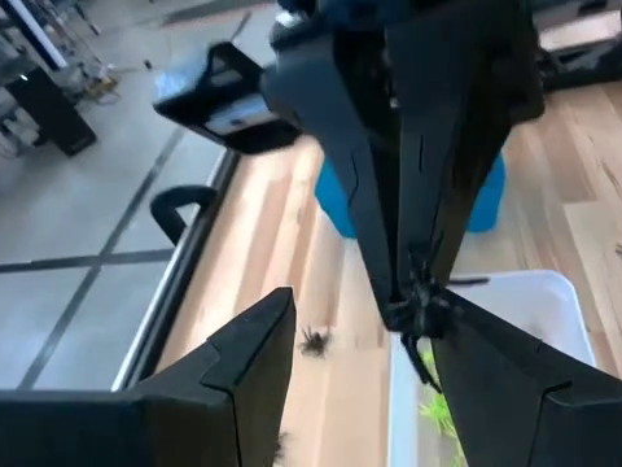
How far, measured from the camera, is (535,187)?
43.7 cm

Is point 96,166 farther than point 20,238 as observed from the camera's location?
Yes

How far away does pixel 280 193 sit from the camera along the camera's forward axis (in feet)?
1.849

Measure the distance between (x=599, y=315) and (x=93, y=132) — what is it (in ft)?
11.452

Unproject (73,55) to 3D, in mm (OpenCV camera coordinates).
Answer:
(-2525, -1897, 4547)

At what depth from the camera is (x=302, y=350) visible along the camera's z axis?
0.391 meters

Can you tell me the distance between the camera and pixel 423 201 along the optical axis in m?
0.103

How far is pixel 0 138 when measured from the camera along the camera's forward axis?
3.583 metres

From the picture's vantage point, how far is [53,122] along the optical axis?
299.1cm

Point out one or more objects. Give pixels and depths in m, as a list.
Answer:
- spider [420,311]: 0.098 m

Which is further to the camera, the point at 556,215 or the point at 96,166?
the point at 96,166

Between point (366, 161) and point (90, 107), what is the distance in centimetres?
415.2

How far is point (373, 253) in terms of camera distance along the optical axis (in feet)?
0.362

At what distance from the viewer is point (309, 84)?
0.390 feet

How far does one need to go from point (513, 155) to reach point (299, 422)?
1.224ft

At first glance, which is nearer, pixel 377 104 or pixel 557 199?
pixel 377 104

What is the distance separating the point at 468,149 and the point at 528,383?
0.209ft

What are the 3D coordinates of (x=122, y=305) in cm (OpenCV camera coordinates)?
(-80.5, 30.8, 182.1)
